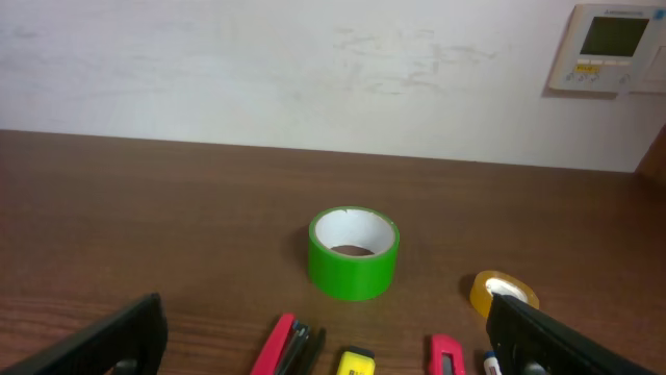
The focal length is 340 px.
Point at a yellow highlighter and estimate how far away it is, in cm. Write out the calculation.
Location: (359, 358)
Edges: (340, 360), (374, 360)
Size in pixels = 374 - 340 = 34 px
Real size ~ 2.5 cm
Depth = focal length * real size / size in pixels = 340 * 2.5 / 34 = 25.0 cm
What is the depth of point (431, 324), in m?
0.30
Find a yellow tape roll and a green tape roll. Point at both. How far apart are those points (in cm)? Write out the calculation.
Yellow tape roll: at (493, 281), depth ~ 32.5 cm
Green tape roll: at (352, 277), depth ~ 30.3 cm
Offset across the image ~ 13.9 cm
Depth offset = 32.5 - 30.3 = 2.2 cm
Straight-line distance = sqrt(offset across the image**2 + depth offset**2) = sqrt(13.9**2 + 2.2**2) = 14.1 cm
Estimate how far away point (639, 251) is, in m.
0.41
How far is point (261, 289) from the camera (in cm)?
32.5
